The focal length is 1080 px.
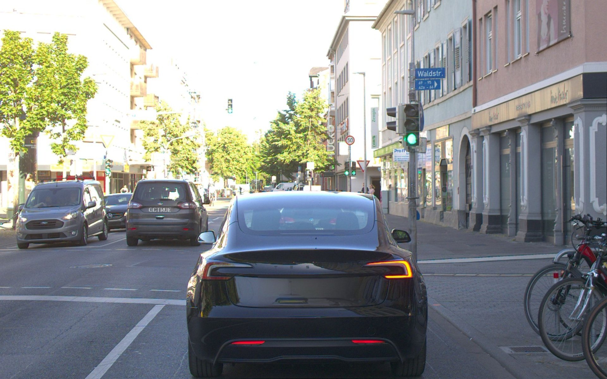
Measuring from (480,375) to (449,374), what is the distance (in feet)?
0.82

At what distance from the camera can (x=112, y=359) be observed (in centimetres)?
938

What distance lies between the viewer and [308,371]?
746 cm

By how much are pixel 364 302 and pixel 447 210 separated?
118ft

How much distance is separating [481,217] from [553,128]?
25.3 feet

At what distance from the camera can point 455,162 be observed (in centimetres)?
4410

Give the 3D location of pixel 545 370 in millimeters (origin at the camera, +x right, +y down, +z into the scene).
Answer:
(1966, 1485, 8735)

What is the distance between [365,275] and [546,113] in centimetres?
2039

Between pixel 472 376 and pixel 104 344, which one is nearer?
pixel 472 376

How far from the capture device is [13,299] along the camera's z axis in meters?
14.4

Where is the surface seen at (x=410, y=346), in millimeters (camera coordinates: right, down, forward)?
(742, 1091, 7380)

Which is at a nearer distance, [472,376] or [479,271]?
[472,376]

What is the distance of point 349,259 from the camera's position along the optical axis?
7.49 meters

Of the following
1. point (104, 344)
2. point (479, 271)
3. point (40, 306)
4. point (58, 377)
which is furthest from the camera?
point (479, 271)

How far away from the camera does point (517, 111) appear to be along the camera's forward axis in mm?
29864

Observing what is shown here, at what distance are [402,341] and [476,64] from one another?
30.9m

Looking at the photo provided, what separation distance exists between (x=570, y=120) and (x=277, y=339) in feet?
63.6

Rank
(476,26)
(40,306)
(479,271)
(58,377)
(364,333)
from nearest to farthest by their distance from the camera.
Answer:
(364,333) < (58,377) < (40,306) < (479,271) < (476,26)

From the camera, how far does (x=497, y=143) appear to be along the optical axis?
32.8 metres

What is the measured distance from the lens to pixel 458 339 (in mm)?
10692

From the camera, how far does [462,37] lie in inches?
1528

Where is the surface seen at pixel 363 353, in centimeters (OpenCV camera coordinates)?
(42, 114, 740)

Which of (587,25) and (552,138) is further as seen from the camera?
(552,138)
